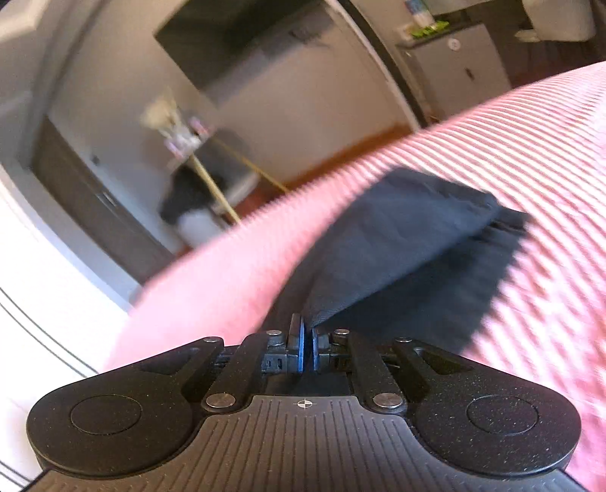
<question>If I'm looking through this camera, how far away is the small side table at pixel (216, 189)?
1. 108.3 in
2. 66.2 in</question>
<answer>2</answer>
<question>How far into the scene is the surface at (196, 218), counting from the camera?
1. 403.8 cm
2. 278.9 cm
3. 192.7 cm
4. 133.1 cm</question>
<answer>3</answer>
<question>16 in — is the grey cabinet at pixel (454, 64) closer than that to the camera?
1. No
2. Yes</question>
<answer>1</answer>
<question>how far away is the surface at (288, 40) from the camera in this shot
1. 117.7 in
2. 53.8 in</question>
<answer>2</answer>
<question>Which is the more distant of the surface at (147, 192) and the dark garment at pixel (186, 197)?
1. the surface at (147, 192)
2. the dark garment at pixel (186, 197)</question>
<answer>1</answer>
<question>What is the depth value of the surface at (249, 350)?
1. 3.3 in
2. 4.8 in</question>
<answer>1</answer>
